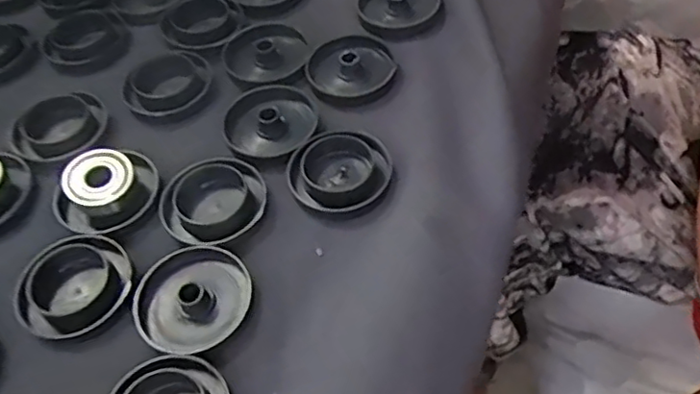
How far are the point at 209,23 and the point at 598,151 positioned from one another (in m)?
0.199

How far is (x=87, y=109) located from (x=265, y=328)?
113 mm

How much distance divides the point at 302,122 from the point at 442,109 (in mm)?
50

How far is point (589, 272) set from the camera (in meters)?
0.408

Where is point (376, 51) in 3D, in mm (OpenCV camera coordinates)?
(10, -55, 236)

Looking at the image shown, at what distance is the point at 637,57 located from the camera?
316 millimetres

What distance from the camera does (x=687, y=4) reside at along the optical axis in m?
0.368

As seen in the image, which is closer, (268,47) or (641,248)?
(268,47)

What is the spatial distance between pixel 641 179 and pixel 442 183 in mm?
172

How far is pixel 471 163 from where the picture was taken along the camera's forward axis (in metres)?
0.206

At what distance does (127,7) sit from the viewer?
267 mm

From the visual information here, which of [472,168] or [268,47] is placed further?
[268,47]

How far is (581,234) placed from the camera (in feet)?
1.178

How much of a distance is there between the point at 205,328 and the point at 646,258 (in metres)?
0.281

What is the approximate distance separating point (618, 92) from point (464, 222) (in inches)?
6.48

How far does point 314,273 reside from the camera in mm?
188

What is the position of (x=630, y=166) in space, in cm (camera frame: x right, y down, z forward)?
(14.3, -1.5, 32.1)

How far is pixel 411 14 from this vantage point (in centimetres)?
24.7

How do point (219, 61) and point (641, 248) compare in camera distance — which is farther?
point (641, 248)

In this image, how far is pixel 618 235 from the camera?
0.352 m

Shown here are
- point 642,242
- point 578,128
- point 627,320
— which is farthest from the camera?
point 627,320

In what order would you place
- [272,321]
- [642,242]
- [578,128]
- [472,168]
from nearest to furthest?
[272,321]
[472,168]
[578,128]
[642,242]

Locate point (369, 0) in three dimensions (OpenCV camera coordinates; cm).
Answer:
(0.8, -8.0, 25.6)
